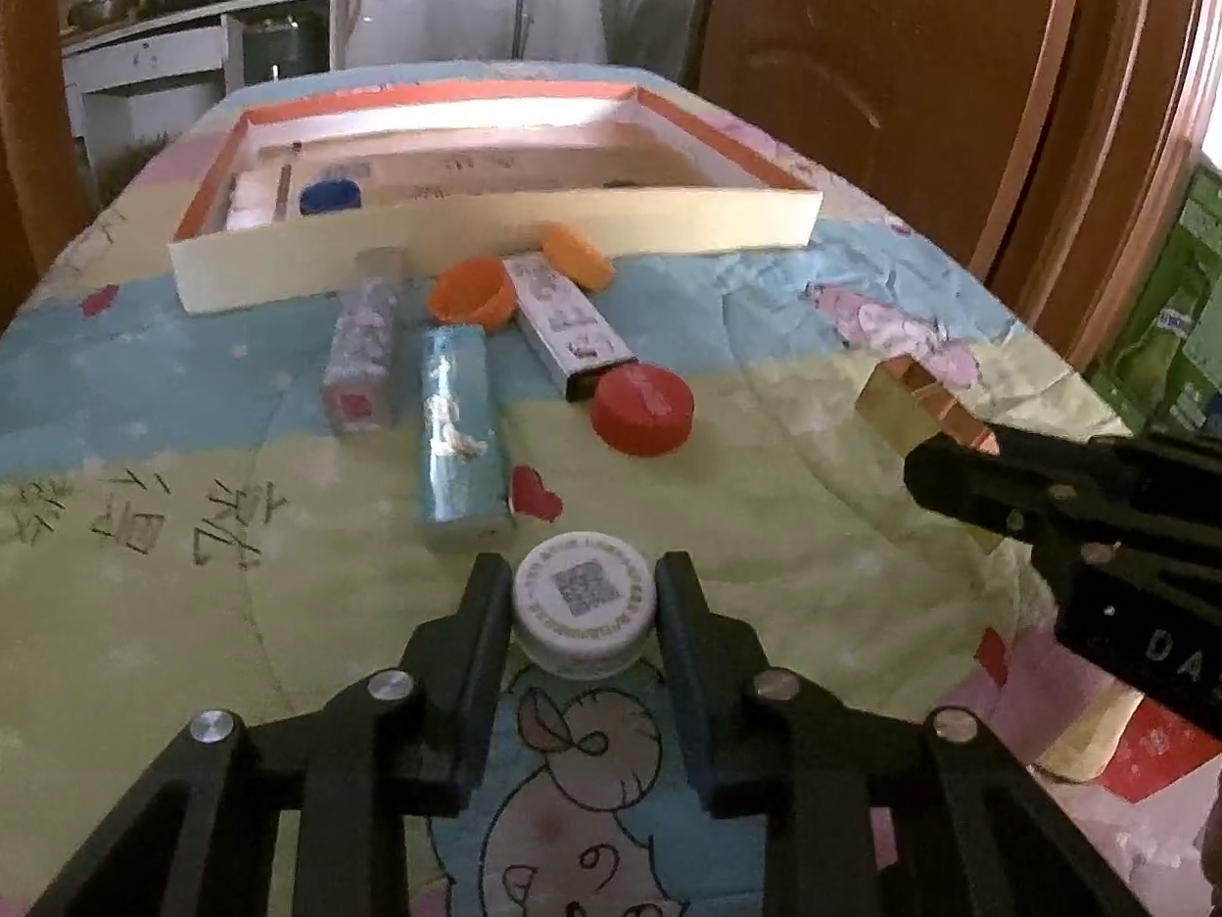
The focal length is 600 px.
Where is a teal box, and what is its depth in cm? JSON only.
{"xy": [454, 436], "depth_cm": 15.6}
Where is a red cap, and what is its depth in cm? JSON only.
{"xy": [642, 407], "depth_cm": 16.9}
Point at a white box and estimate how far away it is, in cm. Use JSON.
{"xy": [568, 322], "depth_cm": 20.0}
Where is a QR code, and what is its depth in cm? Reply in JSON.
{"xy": [582, 601], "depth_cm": 11.3}
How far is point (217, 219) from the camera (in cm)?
24.6
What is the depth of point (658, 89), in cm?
61.2
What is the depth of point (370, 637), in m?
0.121
